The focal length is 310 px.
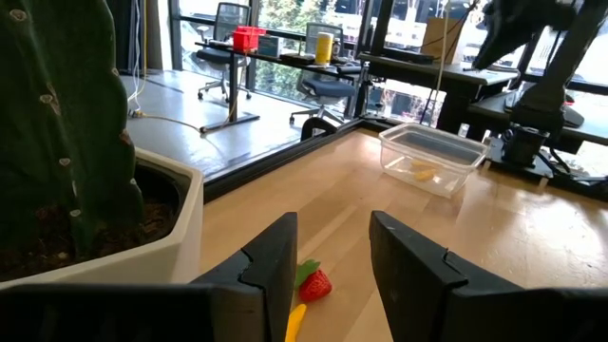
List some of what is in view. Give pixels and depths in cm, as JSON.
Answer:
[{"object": "strawberry", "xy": [315, 284], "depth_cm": 29.2}, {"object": "white pot", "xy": [184, 231], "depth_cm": 14.7}]

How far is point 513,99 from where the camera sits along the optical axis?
1036 millimetres

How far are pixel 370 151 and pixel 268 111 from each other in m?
3.065

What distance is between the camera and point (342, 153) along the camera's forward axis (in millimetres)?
650

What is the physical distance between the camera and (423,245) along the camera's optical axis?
78 mm

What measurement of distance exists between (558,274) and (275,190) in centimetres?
38.9

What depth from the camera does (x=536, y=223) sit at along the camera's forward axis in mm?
488

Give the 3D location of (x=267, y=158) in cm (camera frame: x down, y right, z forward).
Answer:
(-2.7, -6.8, 53.7)

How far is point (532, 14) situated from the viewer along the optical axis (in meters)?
0.445

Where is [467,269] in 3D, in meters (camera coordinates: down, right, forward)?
(0.020, 0.034, 0.065)

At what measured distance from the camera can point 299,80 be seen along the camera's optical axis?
3.428 meters

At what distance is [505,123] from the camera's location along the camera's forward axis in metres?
0.875

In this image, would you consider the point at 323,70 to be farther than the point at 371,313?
Yes

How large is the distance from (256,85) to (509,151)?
3.514 metres

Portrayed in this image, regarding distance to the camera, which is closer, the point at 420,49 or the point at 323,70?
the point at 420,49

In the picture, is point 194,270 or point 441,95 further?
point 441,95

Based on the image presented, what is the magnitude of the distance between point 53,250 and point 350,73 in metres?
2.126

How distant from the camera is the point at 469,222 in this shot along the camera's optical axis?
1.524 feet
